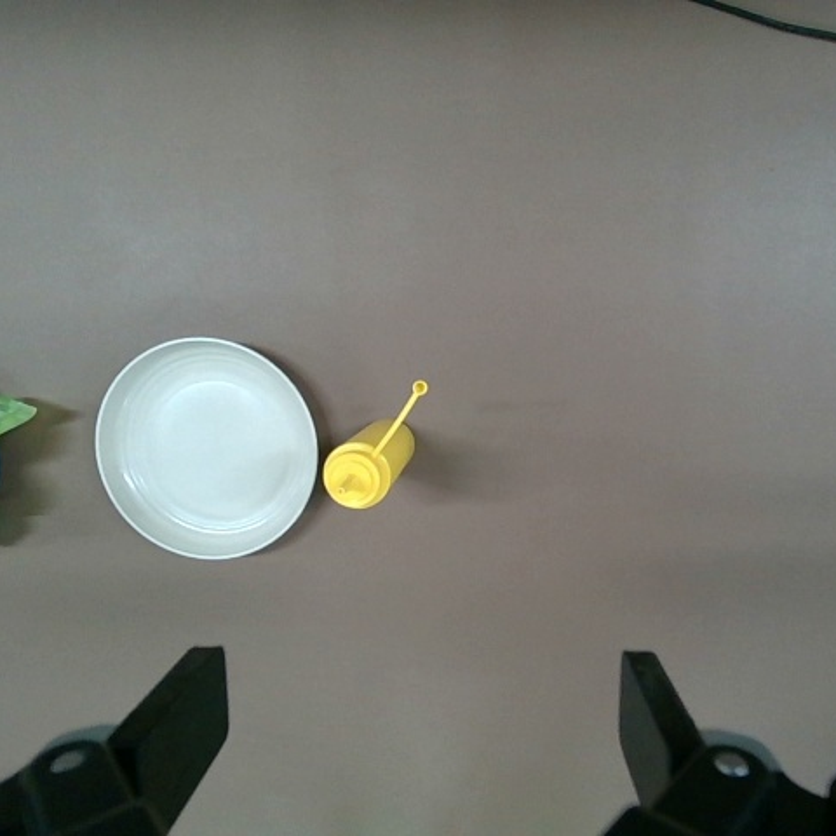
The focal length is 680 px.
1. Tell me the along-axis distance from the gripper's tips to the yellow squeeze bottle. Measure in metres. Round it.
Roughly 0.29 metres.
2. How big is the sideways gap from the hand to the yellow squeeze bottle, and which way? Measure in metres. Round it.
Estimate: 0.06 metres to the left.
